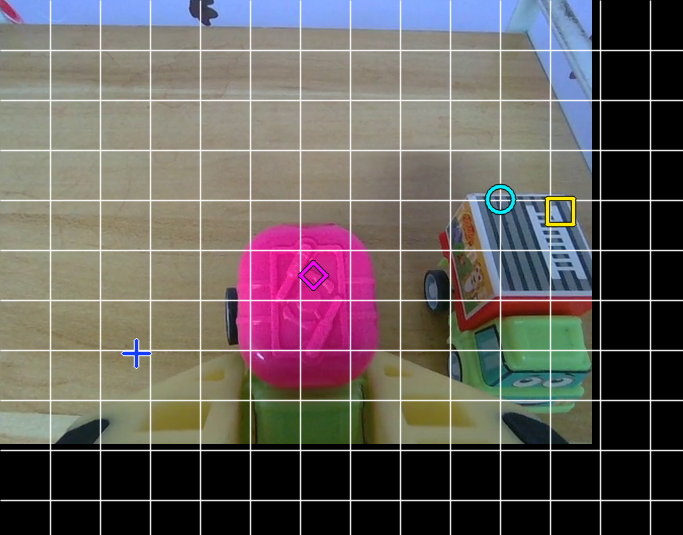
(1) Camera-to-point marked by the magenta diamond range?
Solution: around 2.6 in
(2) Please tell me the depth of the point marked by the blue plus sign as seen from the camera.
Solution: around 4.6 in
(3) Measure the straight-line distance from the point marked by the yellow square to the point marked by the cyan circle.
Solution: around 0.6 in
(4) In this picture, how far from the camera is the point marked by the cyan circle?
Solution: around 4.0 in
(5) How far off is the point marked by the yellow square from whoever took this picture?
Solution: around 3.9 in
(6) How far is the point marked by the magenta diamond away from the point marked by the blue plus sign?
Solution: around 3.1 in
